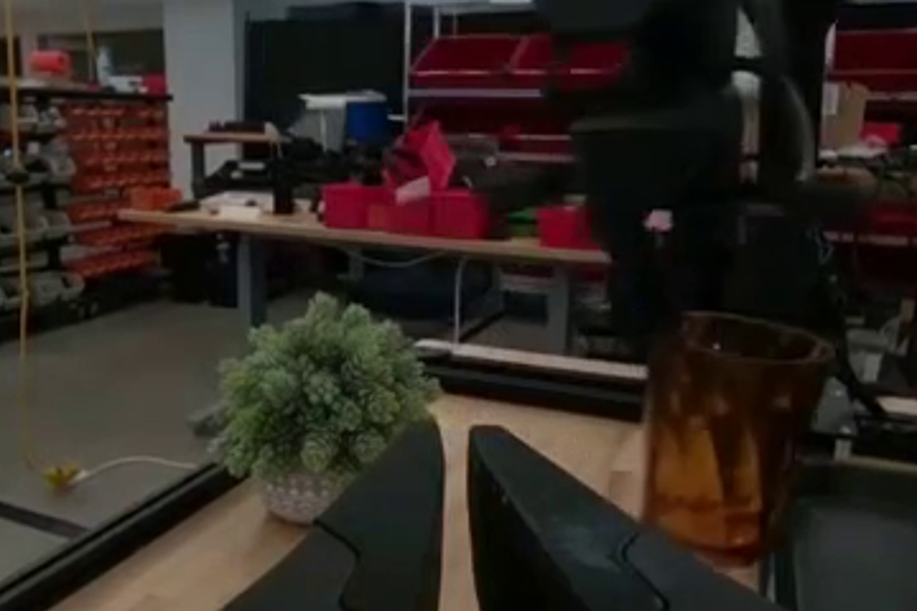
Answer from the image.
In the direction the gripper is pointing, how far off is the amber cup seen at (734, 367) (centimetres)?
27.7
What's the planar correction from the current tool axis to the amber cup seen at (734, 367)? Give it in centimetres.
15.7 to the right, 10.2 down
